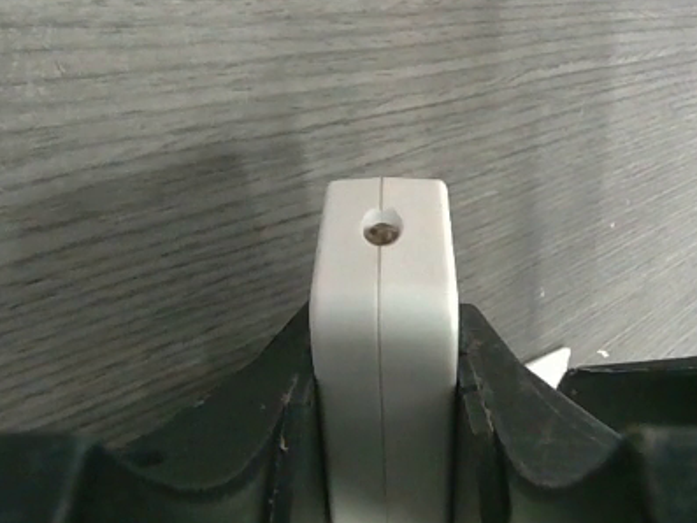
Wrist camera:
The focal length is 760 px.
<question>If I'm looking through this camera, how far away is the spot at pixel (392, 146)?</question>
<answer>16.6 cm</answer>
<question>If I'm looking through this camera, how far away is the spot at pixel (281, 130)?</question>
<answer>14.2 cm</answer>
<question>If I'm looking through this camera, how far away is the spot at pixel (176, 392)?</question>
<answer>14.1 cm</answer>
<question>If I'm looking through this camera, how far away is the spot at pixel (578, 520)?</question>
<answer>4.4 cm</answer>
